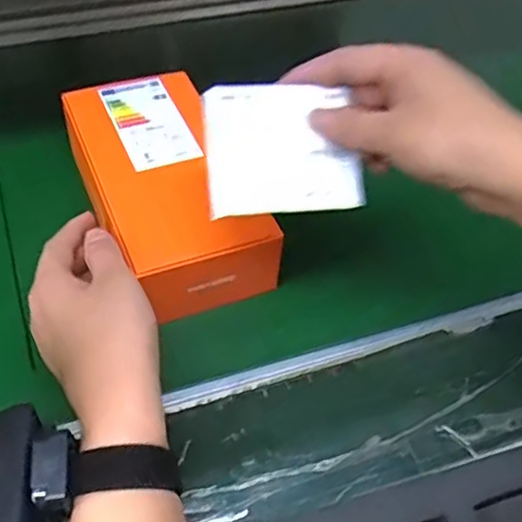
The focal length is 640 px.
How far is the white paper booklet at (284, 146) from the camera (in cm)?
36.2
